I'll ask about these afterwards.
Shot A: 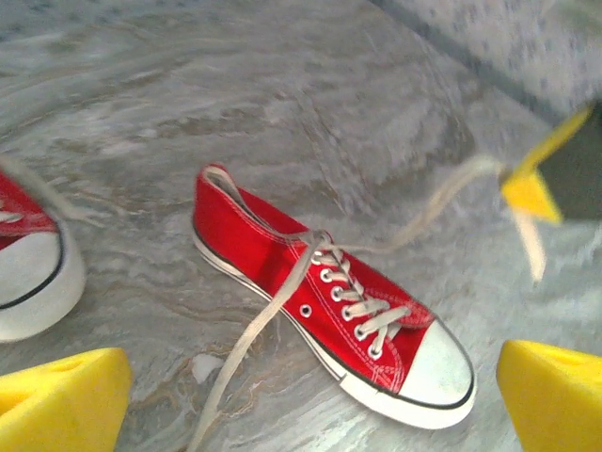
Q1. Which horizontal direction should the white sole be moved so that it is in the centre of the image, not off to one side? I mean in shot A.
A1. right

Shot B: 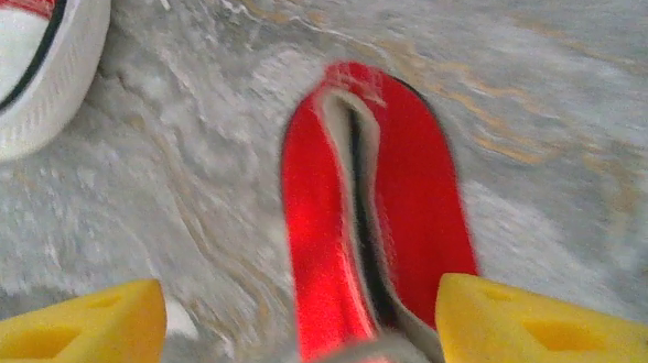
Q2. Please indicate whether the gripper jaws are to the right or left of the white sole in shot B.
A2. right

